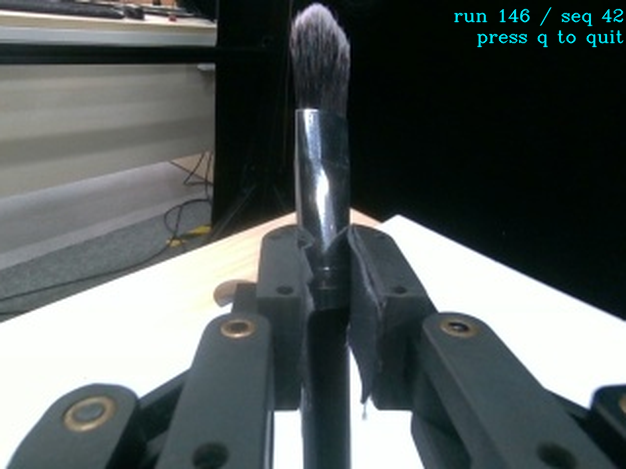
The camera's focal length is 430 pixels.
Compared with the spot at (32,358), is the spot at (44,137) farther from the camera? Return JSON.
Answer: {"answer": true}
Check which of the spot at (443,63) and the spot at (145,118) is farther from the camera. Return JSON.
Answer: {"answer": "spot at (145,118)"}
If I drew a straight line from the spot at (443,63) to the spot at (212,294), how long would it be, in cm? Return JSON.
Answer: {"answer_cm": 79.6}
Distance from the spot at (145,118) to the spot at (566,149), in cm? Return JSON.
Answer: {"answer_cm": 122.7}
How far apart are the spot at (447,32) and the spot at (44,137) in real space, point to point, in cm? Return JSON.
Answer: {"answer_cm": 110.6}
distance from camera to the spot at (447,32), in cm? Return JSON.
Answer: {"answer_cm": 91.6}
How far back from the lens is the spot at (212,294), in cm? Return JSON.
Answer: {"answer_cm": 37.7}
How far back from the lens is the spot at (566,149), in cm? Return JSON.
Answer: {"answer_cm": 82.2}
